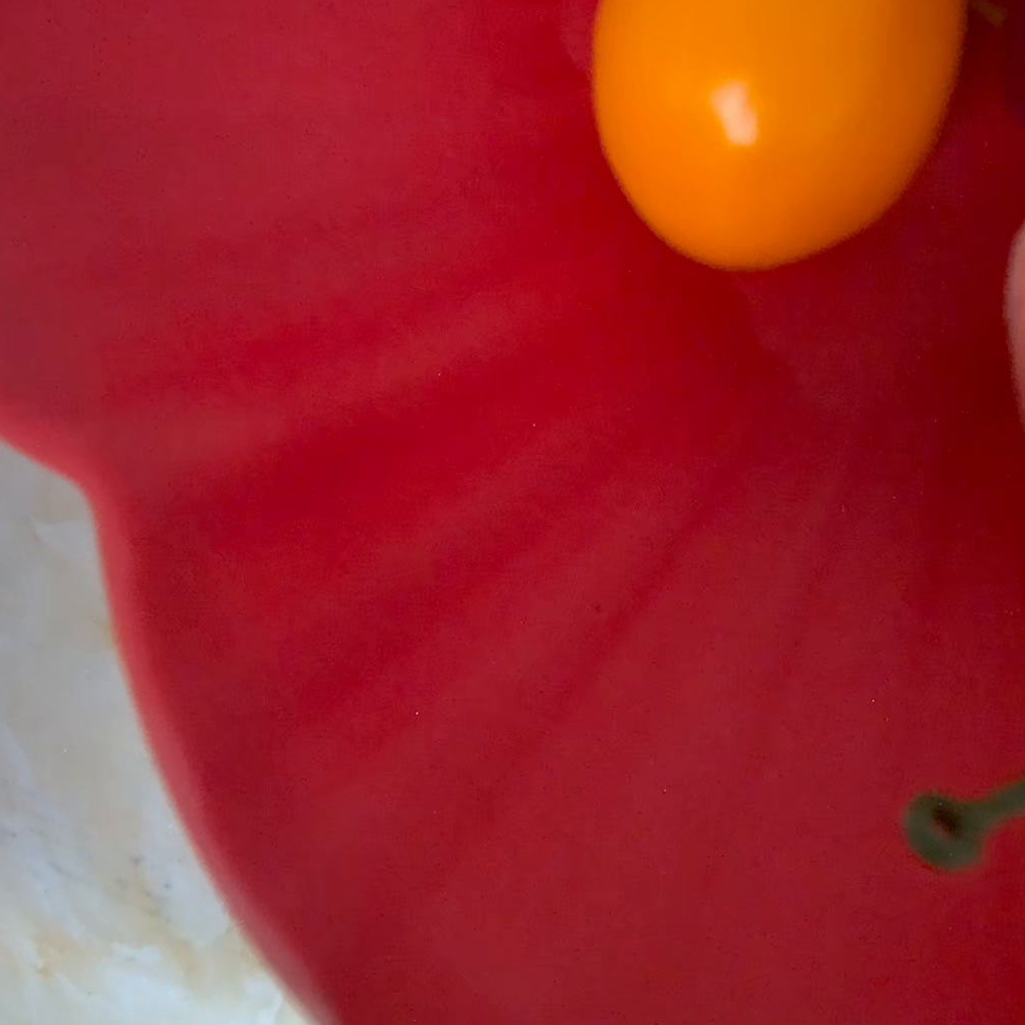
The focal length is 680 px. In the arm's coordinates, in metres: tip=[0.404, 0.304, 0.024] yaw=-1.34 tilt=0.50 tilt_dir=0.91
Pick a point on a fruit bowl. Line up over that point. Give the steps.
Fruit bowl: pixel (285, 351)
Going straight down, the gripper lands at: (600, 904)
Offset right in the picture ≈ -0.021 m
Offset up in the picture ≈ 0.071 m
Picture right, in the arm's axes = (cos(yaw), sin(yaw)) = (cos(-1.34), sin(-1.34)) = (0.229, -0.973)
Picture up, in the arm's axes = (-sin(yaw), cos(yaw)) = (0.973, 0.229)
Move = offset right * picture right + offset up * picture up = -0.021 * (0.229, -0.973) + 0.071 * (0.973, 0.229) = (0.064, 0.037) m
Target = tip + move = (0.404, 0.304) + (0.064, 0.037) = (0.468, 0.341) m
Distance to move = sqrt(0.064^2 + 0.037^2) = 0.074 m
Already lined up (within 0.02 m)? 0.074 >= 0.02, so no
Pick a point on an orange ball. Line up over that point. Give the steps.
Orange ball: pixel (769, 82)
Going straight down, the gripper lands at: (600, 904)
Offset right in the picture ≈ 0.025 m
Offset up in the picture ≈ 0.089 m
Picture right, in the arm's axes = (cos(yaw), sin(yaw)) = (cos(-1.34), sin(-1.34)) = (0.229, -0.973)
Picture up, in the arm's axes = (-sin(yaw), cos(yaw)) = (0.973, 0.229)
Move = offset right * picture right + offset up * picture up = 0.025 * (0.229, -0.973) + 0.089 * (0.973, 0.229) = (0.092, -0.004) m
Target = tip + move = (0.404, 0.304) + (0.092, -0.004) = (0.496, 0.300) m
Distance to move = sqrt(0.092^2 + (-0.004)^2) = 0.092 m
Already lined up (within 0.02 m)? 0.092 >= 0.02, so no
